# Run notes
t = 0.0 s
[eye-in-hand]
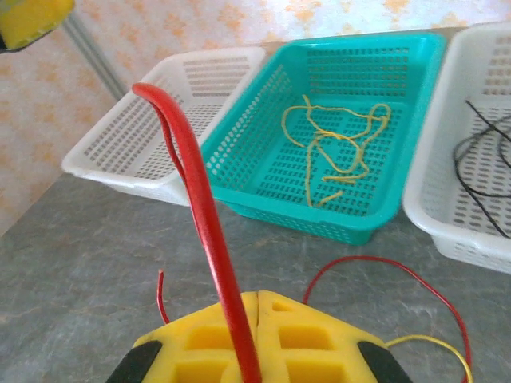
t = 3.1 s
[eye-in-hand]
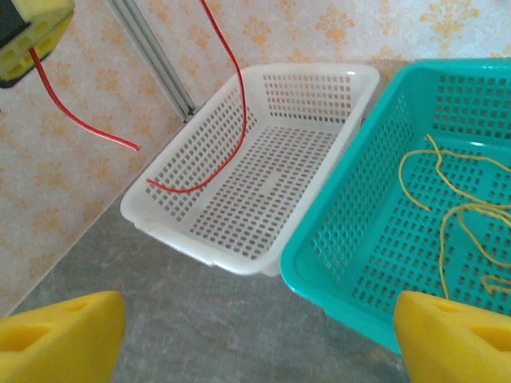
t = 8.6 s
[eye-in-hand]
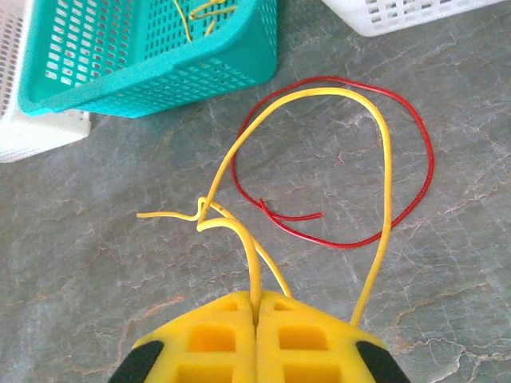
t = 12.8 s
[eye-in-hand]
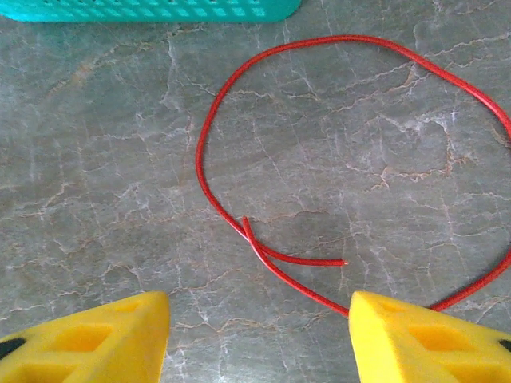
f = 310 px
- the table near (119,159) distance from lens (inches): 7
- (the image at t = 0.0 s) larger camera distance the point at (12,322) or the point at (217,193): point at (12,322)
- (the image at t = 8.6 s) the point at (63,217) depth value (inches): 16
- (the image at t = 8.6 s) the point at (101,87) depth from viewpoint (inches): 9
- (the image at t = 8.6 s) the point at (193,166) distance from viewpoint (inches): 12
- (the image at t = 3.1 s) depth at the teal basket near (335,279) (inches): 14
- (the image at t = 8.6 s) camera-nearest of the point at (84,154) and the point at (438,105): point at (438,105)
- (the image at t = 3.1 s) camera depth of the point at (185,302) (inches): 17
